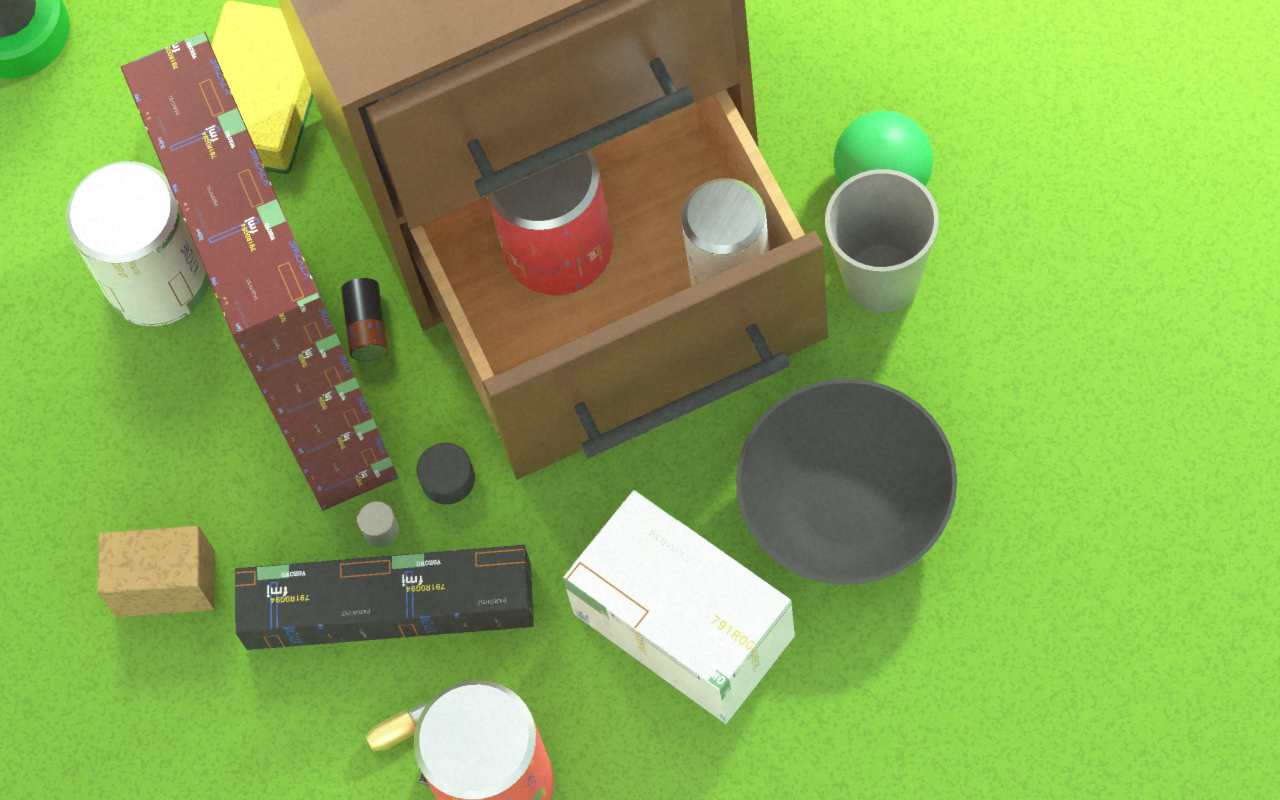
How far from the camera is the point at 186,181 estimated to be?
1.73m

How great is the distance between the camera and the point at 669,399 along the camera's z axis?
6.351ft

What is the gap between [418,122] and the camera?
1.73 metres

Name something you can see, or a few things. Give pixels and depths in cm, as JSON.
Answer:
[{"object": "box", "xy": [680, 606], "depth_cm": 183.2}, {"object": "battery", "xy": [364, 319], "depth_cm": 197.8}]

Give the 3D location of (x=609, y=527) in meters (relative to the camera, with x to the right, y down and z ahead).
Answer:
(-0.019, 0.080, 1.856)

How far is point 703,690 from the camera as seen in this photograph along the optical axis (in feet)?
6.04

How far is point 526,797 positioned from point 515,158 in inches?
15.42

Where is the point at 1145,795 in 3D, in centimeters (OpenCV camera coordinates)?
(31.4, 24.6, 183.9)

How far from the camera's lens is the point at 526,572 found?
1893mm

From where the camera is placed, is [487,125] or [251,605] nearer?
[487,125]

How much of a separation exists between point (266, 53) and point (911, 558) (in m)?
0.58

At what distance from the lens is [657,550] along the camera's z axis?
1.85 m

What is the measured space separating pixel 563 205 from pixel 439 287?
96mm

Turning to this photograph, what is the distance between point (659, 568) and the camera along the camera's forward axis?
72.56 inches

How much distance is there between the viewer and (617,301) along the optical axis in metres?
1.98

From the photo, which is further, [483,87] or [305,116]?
[305,116]

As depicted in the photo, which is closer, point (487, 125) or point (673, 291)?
point (487, 125)

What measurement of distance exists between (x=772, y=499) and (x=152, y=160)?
507mm
